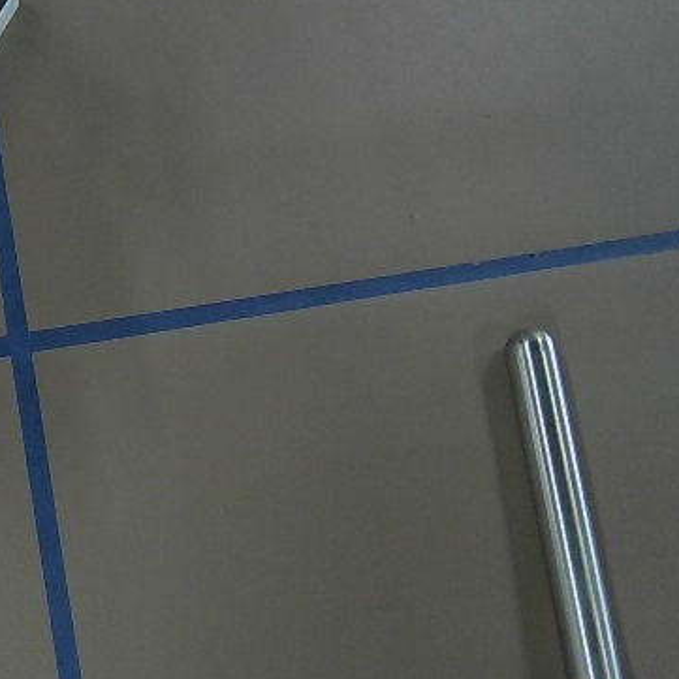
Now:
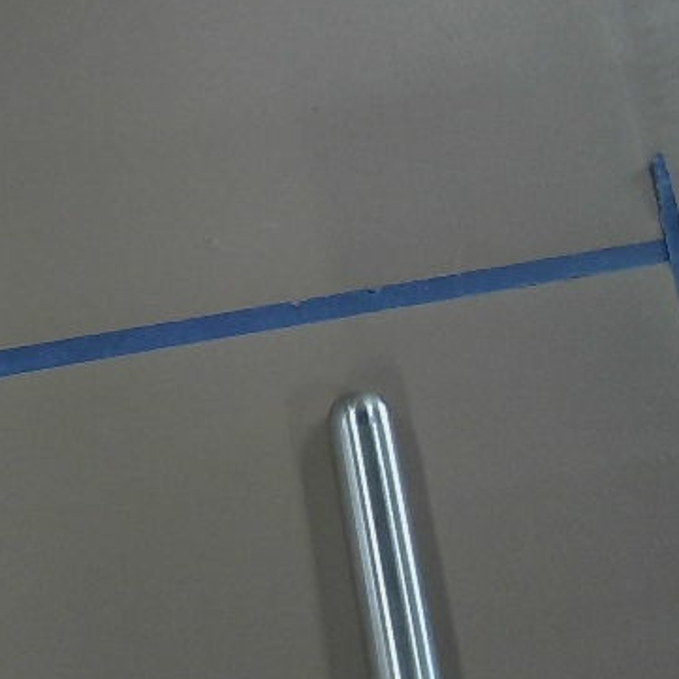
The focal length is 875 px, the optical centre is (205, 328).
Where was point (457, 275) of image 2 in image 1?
[596, 244]
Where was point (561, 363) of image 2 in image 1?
[674, 312]
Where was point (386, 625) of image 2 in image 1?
[552, 498]
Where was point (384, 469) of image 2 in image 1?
[551, 384]
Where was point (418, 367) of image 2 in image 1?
[568, 313]
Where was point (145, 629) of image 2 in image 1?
[374, 500]
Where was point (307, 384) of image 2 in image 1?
[486, 324]
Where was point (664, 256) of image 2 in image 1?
out of view
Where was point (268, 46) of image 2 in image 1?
[452, 67]
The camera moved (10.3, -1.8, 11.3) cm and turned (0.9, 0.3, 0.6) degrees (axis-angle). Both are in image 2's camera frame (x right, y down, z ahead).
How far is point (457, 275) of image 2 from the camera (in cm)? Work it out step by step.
In image 1: (596, 244)
Lens distortion: small
With the camera's turn undone = (596, 244) rotated by (-0.9, -0.3, -0.6) degrees = (589, 254)
Disparity in x = 589 - 457 = 132 px
Pixels from centre = 589 - 205 = 384 px
Depth = (focal length * move right - pixels from centre * move ahead) / disparity = (875 * 10.3 - 384 * 11.3) / 132 = (9012.5 - 4339.2) / 132 = 4673.3 / 132 = 35.4 cm
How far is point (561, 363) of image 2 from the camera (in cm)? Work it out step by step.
In image 1: (674, 312)
Lens distortion: small
With the camera's turn undone = (674, 312) rotated by (-0.9, -0.3, -0.6) degrees = (668, 321)
Disparity in x = 668 - 561 = 107 px
Pixels from centre = 668 - 205 = 463 px
Depth = (focal length * move right - pixels from centre * move ahead) / disparity = (875 * 10.3 - 463 * 11.3) / 107 = (9012.5 - 5231.9) / 107 = 3780.6 / 107 = 35.3 cm
